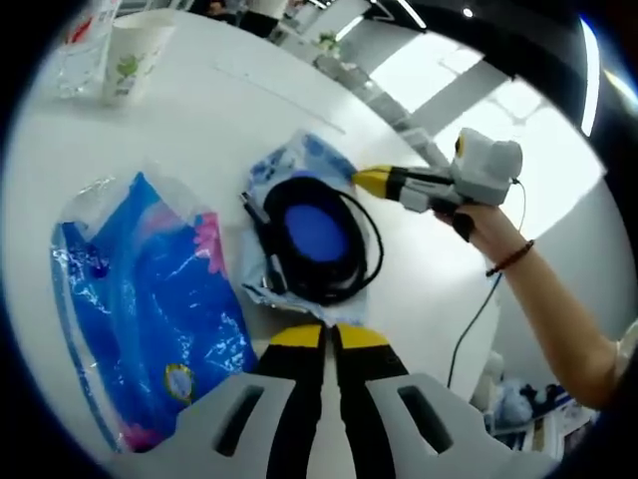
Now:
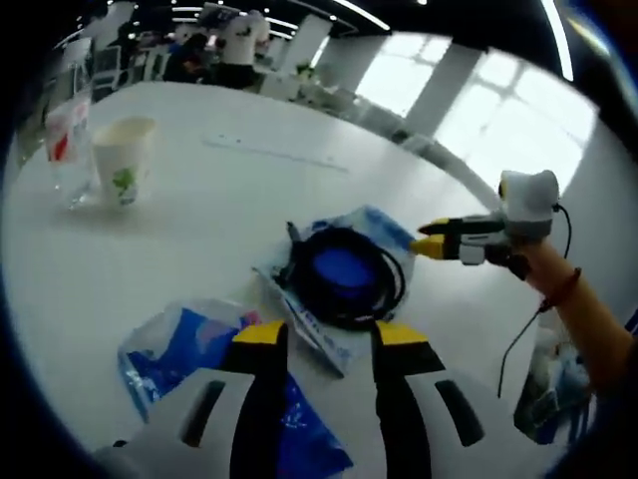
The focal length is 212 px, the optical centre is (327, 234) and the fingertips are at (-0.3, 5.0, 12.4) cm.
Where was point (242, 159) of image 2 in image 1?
[246, 89]
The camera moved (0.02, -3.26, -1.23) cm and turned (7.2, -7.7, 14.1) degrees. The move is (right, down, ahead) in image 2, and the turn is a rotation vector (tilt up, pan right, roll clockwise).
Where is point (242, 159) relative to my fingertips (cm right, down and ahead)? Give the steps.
Match in image 1: (246, 89)
Lens distortion: too large to triangulate
Depth ~ 29.1 cm
Right of the camera ~ -12.9 cm
Down from the camera ~ -11.5 cm
Offset = (right, down, depth) - fingertips = (-12.9, -11.5, 29.1) - (-0.3, 5.0, 12.4) = (-12.6, -16.5, 16.7) cm
Between the fingers? no
